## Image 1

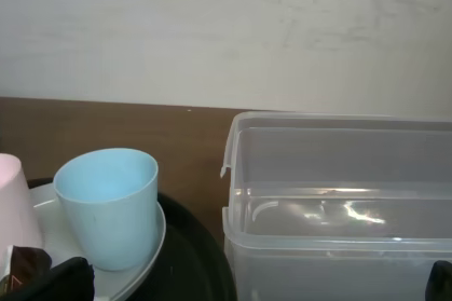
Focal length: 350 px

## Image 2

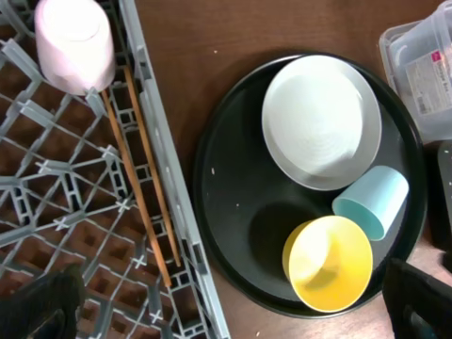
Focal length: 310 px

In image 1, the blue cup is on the left.
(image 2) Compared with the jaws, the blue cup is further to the right in the image.
